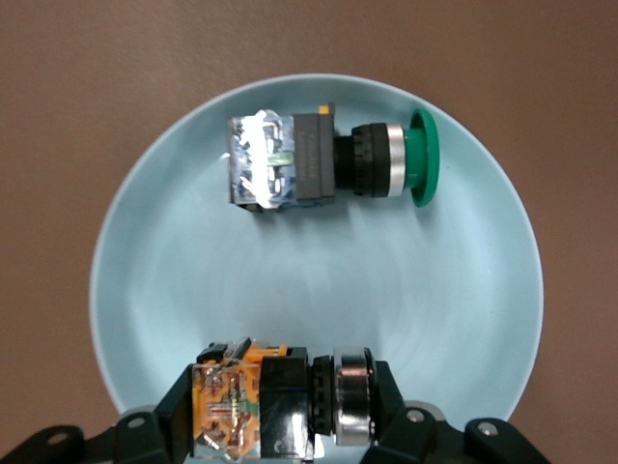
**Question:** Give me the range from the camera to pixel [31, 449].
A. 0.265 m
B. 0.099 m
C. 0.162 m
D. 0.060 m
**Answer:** B

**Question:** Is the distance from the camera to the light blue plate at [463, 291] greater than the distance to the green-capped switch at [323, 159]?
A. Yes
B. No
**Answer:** A

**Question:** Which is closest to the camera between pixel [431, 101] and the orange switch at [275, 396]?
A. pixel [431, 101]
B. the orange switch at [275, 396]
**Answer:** B

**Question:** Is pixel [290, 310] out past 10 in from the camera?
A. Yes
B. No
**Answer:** B

